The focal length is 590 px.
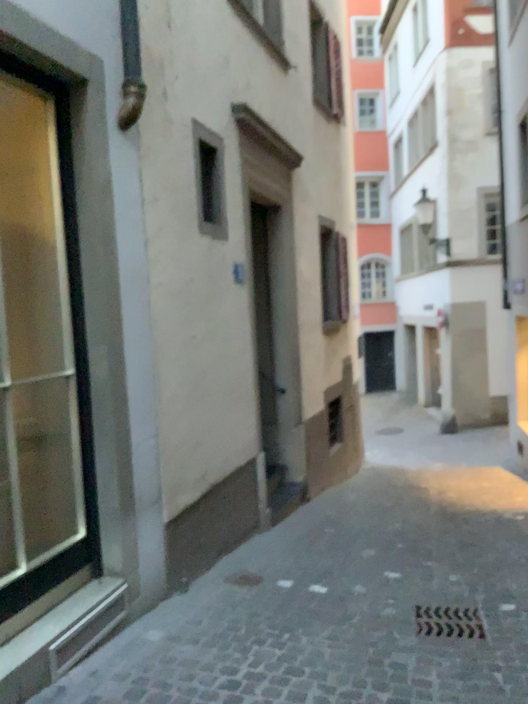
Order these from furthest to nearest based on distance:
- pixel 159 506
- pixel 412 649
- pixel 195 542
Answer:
pixel 195 542, pixel 159 506, pixel 412 649

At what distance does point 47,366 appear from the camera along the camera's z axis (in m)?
3.65

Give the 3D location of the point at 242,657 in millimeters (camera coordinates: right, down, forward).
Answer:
(-100, 1495, 2836)

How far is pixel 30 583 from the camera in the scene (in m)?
2.70

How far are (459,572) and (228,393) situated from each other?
2054mm

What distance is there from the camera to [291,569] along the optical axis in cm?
404

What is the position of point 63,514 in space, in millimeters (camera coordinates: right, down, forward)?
(-1111, 946, 3305)

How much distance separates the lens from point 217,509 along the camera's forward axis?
14.0 ft

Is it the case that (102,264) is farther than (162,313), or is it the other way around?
(162,313)

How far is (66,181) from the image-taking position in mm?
2982

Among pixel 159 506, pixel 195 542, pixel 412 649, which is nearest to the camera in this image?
pixel 412 649

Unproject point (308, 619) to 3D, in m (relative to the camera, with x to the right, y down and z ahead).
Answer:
(0.25, 1.52, 3.28)

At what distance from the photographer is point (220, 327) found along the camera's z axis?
14.3 ft

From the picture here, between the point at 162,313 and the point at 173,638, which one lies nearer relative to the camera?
the point at 173,638

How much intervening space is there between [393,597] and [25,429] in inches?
94.6

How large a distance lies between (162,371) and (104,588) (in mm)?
1207

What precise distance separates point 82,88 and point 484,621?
11.7ft

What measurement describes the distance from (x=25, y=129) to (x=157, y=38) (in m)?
0.94

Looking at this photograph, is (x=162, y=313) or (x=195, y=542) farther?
(x=195, y=542)

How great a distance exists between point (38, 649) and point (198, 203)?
277cm

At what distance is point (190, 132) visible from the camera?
3957 mm

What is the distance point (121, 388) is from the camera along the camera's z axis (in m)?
3.15

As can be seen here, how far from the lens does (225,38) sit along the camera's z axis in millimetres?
4668
